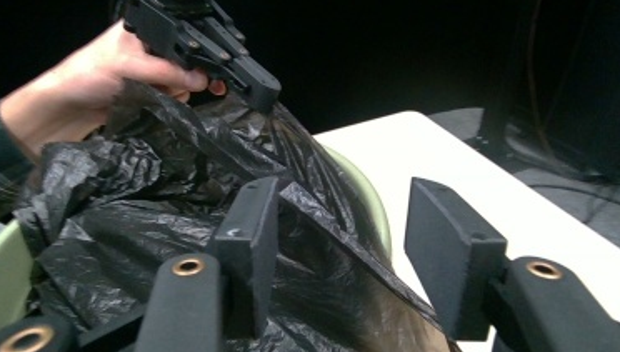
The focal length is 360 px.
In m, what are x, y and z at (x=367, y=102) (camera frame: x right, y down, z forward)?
(0.234, -0.298, 1.476)

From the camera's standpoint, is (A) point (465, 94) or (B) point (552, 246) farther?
(A) point (465, 94)

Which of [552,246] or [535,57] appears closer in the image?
[552,246]

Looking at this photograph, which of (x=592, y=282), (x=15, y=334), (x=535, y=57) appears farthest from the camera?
(x=535, y=57)

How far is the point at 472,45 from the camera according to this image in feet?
4.864

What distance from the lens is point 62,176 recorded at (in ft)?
0.707

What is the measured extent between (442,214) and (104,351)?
0.222 feet

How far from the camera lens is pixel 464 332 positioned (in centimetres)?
7.1

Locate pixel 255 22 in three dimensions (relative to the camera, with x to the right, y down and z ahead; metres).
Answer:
(-0.175, -0.495, 1.169)

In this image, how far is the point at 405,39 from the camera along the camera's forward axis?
1.377 m

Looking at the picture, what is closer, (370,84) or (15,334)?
(15,334)

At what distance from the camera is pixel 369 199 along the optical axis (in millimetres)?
202

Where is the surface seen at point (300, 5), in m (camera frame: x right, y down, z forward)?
(-0.030, -0.559, 1.191)

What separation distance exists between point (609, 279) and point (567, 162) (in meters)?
1.370

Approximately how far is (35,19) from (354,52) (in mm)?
978

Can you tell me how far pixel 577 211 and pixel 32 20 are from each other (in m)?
1.896

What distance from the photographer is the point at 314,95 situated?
54.27 inches

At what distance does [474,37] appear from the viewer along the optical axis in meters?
1.465

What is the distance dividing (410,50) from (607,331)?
149.8 centimetres

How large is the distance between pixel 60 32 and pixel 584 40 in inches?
66.20

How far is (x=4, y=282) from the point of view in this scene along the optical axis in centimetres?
19.2

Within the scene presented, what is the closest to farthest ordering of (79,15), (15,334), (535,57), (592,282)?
(15,334), (592,282), (79,15), (535,57)

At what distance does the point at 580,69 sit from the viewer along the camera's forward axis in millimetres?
1311
